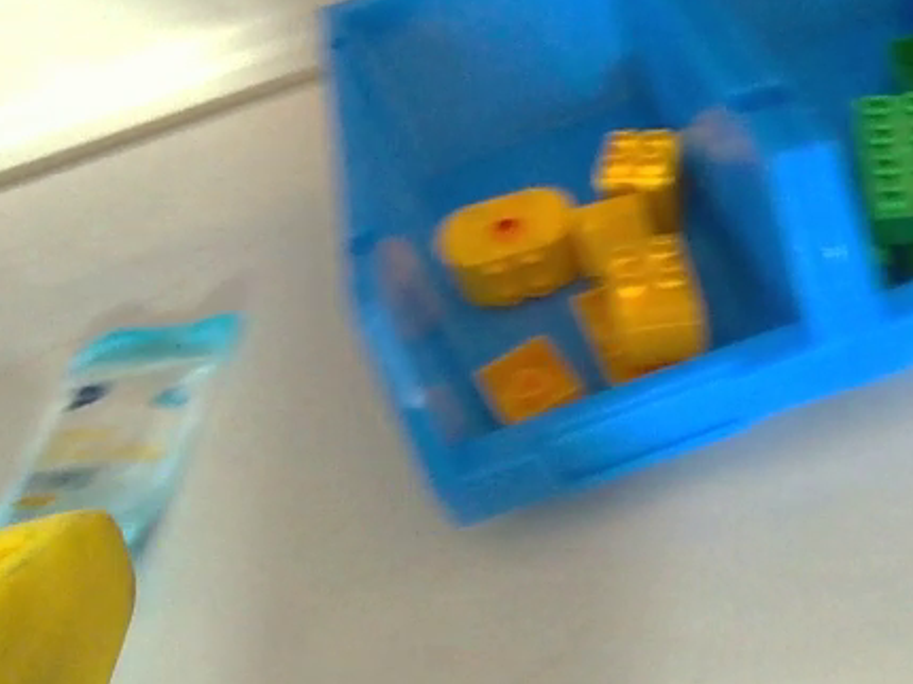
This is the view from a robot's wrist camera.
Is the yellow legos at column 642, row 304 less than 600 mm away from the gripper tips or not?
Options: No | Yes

Yes

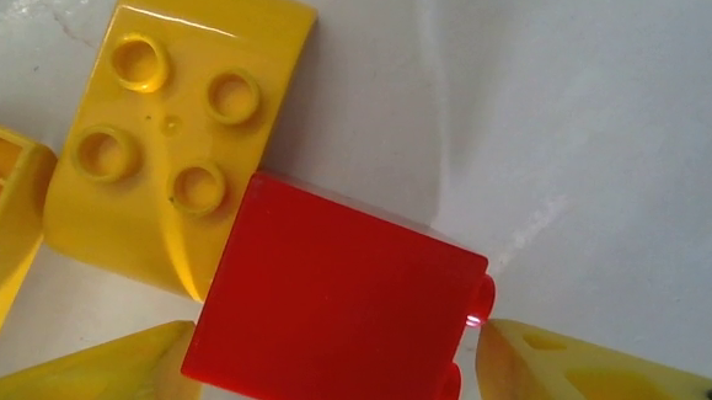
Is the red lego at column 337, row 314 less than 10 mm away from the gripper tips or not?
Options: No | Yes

No

